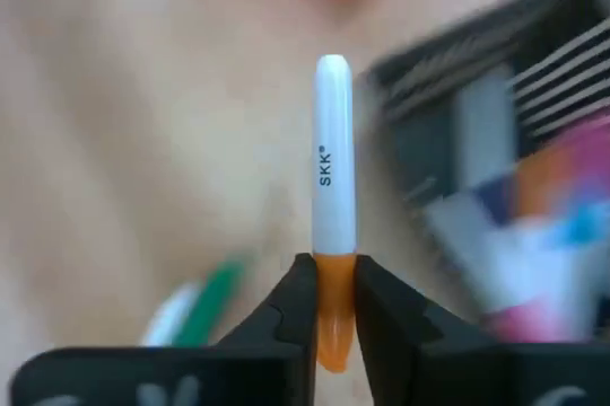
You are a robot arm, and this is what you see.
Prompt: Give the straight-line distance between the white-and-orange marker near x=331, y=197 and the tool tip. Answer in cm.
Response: That's about 2.3 centimeters.

